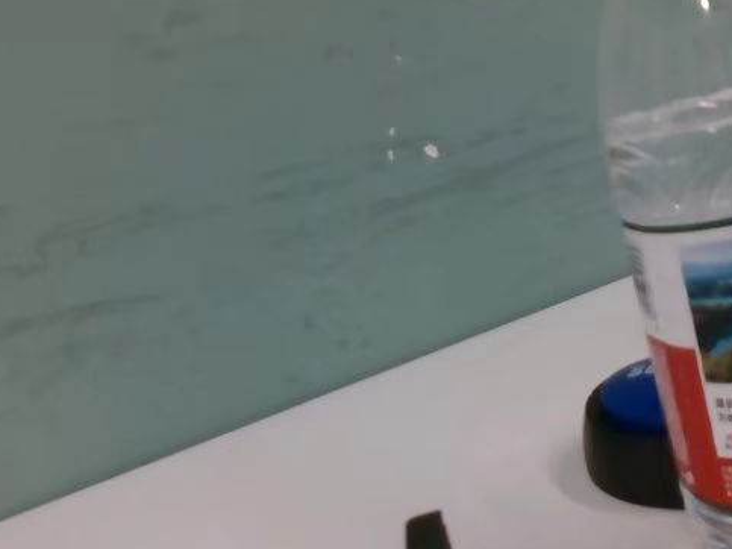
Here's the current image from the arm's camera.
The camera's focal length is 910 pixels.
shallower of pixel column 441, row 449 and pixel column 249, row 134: Pixel column 441, row 449
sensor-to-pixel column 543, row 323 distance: 58.0 centimeters
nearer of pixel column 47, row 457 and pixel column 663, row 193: Pixel column 663, row 193
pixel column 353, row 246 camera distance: 55.9 centimeters
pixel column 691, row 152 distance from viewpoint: 23.4 centimeters
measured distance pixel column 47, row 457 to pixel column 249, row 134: 21.5 centimeters
